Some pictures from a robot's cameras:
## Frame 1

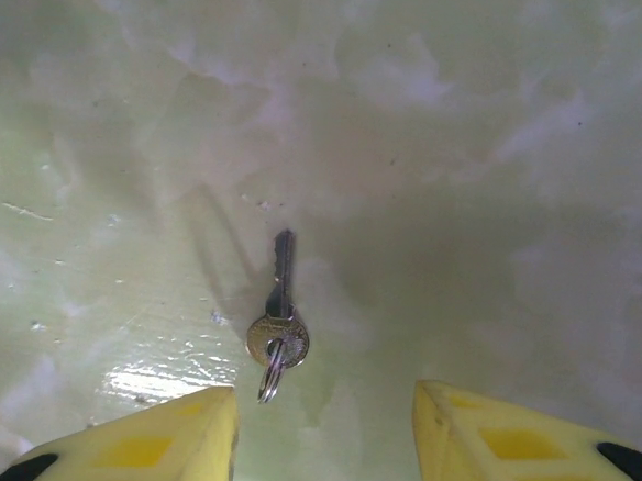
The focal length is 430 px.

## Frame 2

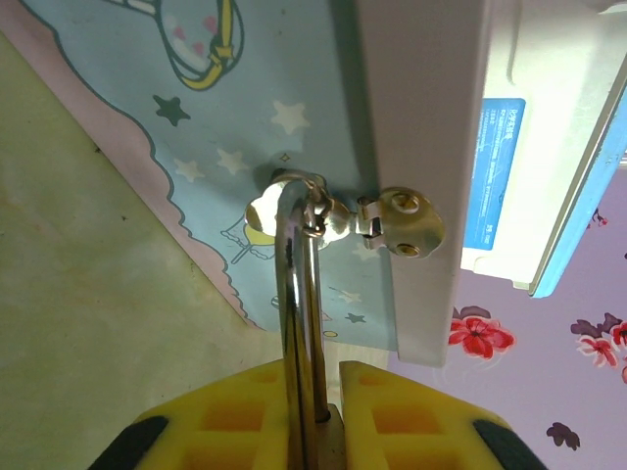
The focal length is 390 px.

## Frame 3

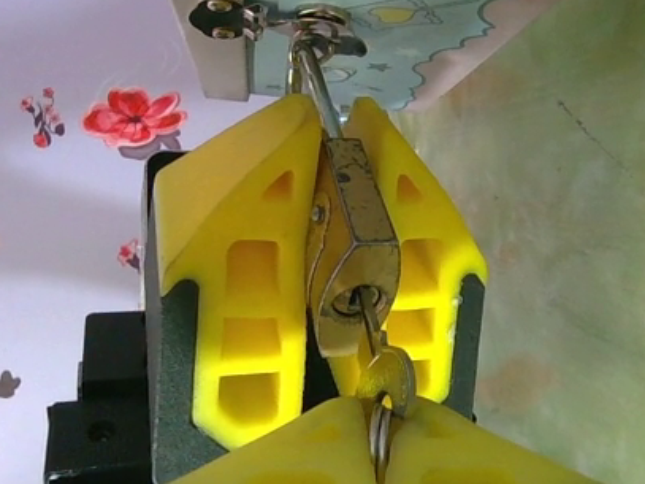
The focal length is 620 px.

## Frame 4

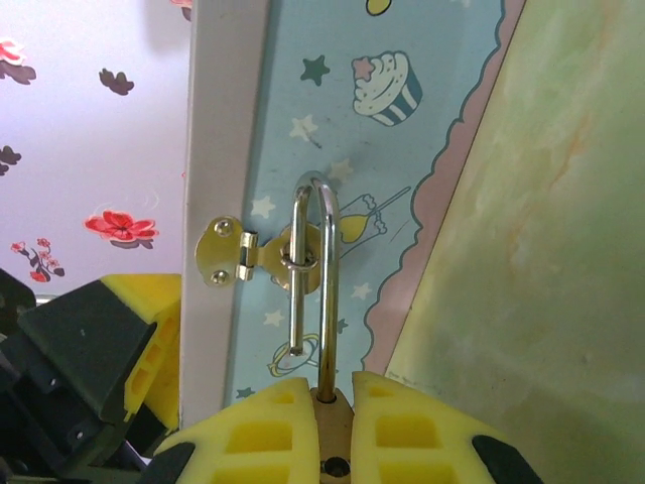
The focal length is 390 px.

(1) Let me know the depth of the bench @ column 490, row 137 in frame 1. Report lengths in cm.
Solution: 9.9 cm, roughly.
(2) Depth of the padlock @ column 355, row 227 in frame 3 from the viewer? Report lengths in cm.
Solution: Roughly 9.3 cm.
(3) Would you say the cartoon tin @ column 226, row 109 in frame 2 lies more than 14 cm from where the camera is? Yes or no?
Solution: No.
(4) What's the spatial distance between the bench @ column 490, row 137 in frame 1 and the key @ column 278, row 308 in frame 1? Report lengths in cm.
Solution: Somewhere around 6.5 cm.
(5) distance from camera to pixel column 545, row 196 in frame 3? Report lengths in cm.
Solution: Maybe 18.7 cm.
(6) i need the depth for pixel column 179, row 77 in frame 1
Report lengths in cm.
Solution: About 11.1 cm.
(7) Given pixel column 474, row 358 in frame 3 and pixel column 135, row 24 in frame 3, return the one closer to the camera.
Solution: Should be pixel column 474, row 358 in frame 3.
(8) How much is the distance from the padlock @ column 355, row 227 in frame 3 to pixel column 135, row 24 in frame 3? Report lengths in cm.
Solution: I get 73.7 cm.
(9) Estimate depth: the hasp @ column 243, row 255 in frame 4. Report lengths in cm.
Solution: Looks like 11.3 cm.
